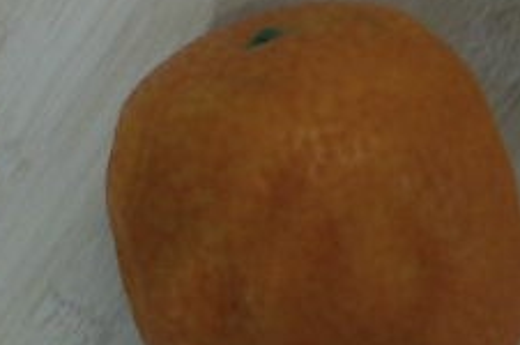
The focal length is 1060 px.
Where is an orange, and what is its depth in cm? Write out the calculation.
Pixel: (316, 217)
Edge pixels: (127, 297), (511, 169)
Span in the image = sqrt((511 - 127)^2 + (297 - 169)^2) = 405 px
True span ≈ 6.8 cm
Depth = focal length * true span / span in the image = 1060 * 6.8 / 405 = 17.8 cm
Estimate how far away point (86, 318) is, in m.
0.240
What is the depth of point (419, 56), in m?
0.179
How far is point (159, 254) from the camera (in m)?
0.174
